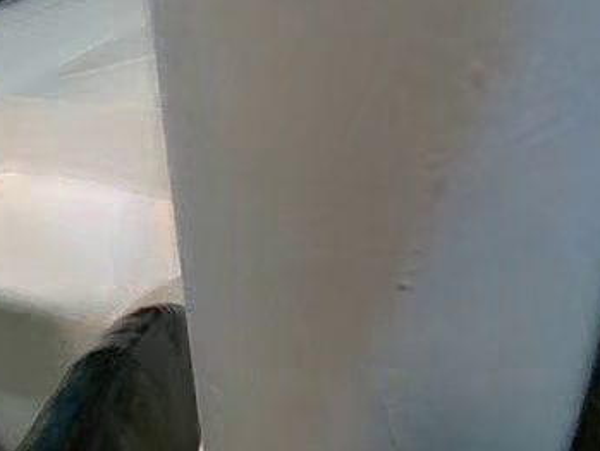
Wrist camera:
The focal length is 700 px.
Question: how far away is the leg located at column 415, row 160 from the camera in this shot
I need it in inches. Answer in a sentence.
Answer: In this image, the depth of the leg located at column 415, row 160 is roughly 2.0 inches.

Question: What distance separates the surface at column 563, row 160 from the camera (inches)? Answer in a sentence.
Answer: From the viewpoint of this photo, the surface at column 563, row 160 is 2.0 inches away.

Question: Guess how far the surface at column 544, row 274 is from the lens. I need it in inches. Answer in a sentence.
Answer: The estimated depth of the surface at column 544, row 274 from the camera is 2.1 inches.

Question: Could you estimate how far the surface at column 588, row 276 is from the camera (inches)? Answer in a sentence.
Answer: Looking through the camera, the surface at column 588, row 276 is about 2.2 inches away.

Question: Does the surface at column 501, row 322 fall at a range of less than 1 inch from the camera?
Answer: no

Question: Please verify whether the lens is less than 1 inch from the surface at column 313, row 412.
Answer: no

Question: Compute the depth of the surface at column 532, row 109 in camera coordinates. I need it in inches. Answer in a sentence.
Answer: The distance between the lens and the surface at column 532, row 109 is 2.0 inches.

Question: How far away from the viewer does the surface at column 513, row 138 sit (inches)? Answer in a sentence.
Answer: The z-distance from the camera to the surface at column 513, row 138 is 2.0 inches.

